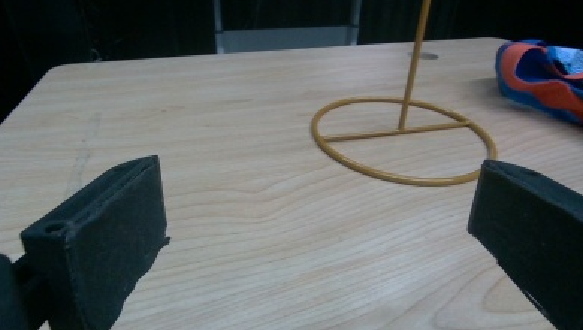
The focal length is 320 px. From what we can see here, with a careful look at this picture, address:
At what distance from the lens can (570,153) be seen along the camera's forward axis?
0.913ft

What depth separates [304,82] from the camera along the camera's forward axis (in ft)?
1.338

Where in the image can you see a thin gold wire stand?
(402, 132)

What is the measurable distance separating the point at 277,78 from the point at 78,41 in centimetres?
112.4

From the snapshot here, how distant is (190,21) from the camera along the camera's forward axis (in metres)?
1.495

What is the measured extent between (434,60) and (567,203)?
505mm

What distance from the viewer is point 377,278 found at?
0.539ft

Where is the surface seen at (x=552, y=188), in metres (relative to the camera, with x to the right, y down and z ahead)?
(0.060, 0.005, 0.075)

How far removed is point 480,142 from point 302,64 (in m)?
0.268

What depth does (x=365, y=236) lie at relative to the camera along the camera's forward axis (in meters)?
0.188

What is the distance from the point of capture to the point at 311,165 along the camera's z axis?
0.820 ft

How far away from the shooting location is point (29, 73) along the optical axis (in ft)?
3.578

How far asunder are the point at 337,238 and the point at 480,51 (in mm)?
547

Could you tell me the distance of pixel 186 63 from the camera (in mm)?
465

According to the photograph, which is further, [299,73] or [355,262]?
[299,73]

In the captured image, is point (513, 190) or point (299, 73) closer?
point (513, 190)

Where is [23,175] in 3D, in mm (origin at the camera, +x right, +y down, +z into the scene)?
(-192, 8, 226)

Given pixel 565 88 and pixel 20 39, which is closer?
pixel 565 88
